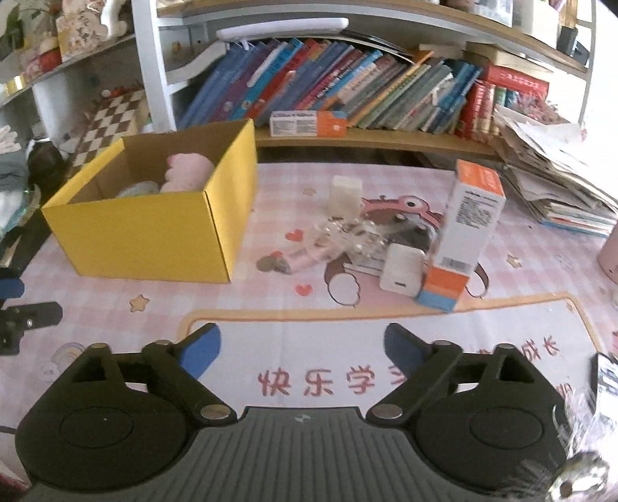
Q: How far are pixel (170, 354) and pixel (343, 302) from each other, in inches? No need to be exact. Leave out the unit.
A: 9
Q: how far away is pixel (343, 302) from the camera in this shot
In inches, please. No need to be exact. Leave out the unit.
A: 12
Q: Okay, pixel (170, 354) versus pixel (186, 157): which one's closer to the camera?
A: pixel (170, 354)
